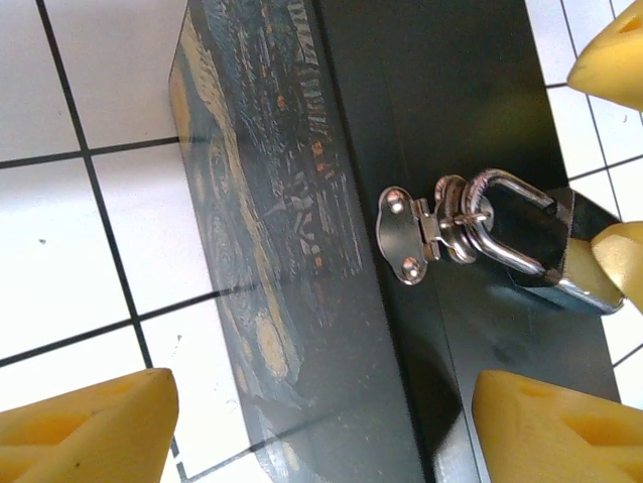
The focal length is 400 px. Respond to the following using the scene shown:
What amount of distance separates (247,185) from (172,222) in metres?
0.109

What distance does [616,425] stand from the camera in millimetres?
69

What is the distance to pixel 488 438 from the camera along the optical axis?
8.7cm

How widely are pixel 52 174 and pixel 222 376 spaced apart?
0.151 meters

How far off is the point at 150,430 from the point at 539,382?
81mm

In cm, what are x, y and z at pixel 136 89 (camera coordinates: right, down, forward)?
(-11.3, -9.3, 24.2)

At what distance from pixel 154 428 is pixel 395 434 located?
0.056 m

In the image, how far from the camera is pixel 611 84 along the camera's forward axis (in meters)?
0.130

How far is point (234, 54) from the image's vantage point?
0.463 feet

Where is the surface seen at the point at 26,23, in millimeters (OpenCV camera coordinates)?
(-165, -121, 221)

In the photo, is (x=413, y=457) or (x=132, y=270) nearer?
(x=413, y=457)

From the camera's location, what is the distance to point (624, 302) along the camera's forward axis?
0.113 metres

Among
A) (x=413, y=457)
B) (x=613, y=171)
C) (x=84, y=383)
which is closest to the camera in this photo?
(x=413, y=457)

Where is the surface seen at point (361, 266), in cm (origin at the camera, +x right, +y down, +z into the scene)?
(1.0, 0.6, 9.7)

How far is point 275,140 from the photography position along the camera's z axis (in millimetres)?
125

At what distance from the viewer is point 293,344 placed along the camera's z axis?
146mm

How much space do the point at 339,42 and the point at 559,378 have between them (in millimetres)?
113

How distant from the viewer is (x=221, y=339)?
0.248 meters

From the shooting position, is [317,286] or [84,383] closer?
[317,286]

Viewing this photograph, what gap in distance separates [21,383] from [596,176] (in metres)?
0.533

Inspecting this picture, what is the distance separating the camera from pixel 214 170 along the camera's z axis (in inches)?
7.55

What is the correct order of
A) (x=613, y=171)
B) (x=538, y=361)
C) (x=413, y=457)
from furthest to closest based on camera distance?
(x=613, y=171) → (x=538, y=361) → (x=413, y=457)
